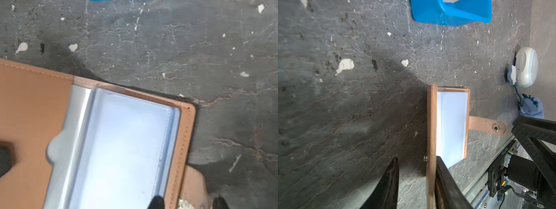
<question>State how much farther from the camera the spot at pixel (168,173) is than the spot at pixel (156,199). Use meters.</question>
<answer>Roughly 0.070 m</answer>
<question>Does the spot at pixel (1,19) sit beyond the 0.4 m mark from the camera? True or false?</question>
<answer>False</answer>
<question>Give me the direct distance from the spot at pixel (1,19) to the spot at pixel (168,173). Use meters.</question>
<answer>Roughly 0.205 m</answer>
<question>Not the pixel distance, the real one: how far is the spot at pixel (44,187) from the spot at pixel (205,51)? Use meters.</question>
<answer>Roughly 0.156 m</answer>
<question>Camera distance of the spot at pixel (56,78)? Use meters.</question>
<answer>Roughly 0.184 m</answer>
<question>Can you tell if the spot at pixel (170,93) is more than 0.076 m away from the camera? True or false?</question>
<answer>True</answer>
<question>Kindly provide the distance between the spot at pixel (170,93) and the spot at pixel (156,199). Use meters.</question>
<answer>Roughly 0.088 m</answer>
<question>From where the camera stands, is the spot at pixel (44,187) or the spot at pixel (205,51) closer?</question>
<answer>The spot at pixel (205,51)</answer>
